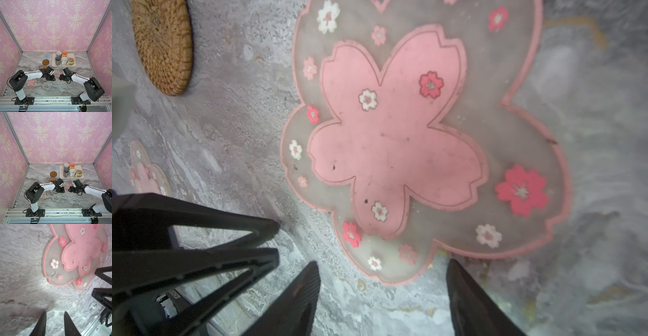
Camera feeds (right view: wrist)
Are my fingertips within 70 centimeters of the tan rattan coaster at (162, 43)? (Y/N)

Y

Determine the axial distance between the fingertips and the flower coaster at (396, 139).

Ignoring sideways offset, the flower coaster at (396, 139) is ahead of the fingertips along the gripper's pointing direction by 3.0 centimeters.

How should the TCP move vertically in its camera image, up or down, to point straight at the flower coaster at (396, 139)?

To line up on the flower coaster at (396, 139), the camera view shows the gripper should go up.

